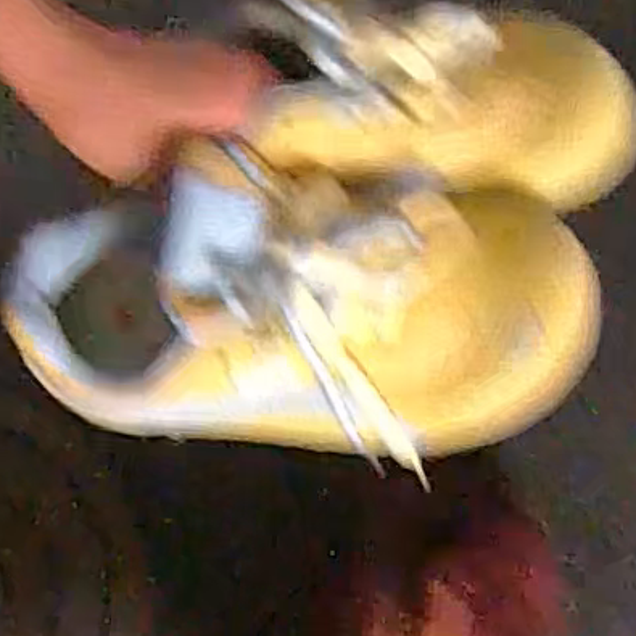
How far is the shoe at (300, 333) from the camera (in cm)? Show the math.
Edge pixels: (6, 269), (593, 355)
Real size parallel to the image plane ≈ 23.3 cm
Size in the image = √((593 - 6)² + (355 - 269)²) = 593 px
Focal length ≈ 910 px
Depth = focal length · real size / size in the image = 910 · 23.3 / 593 = 35.8 cm
